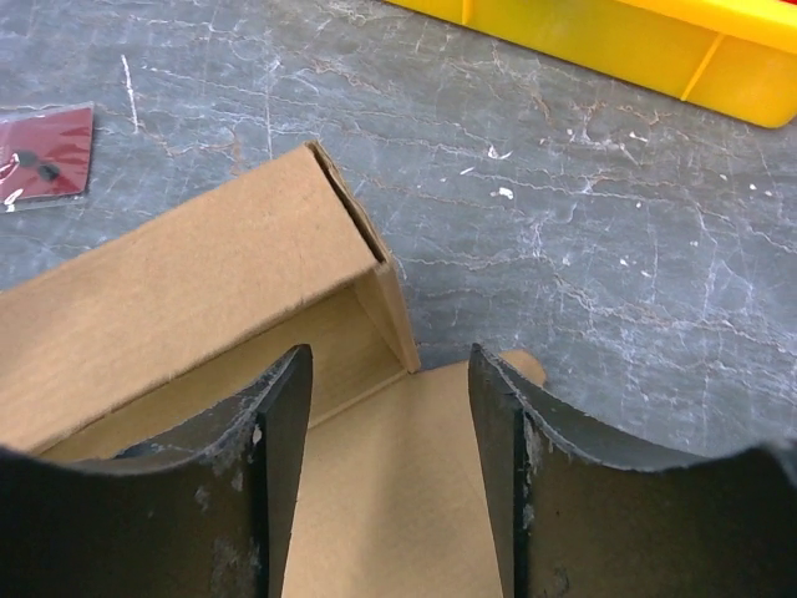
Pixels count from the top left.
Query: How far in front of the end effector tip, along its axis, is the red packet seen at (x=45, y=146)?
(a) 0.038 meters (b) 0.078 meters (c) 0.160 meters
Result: (c)
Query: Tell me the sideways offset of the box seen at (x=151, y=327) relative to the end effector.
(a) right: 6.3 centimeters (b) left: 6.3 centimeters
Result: (b)
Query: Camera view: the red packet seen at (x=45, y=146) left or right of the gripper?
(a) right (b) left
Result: (b)
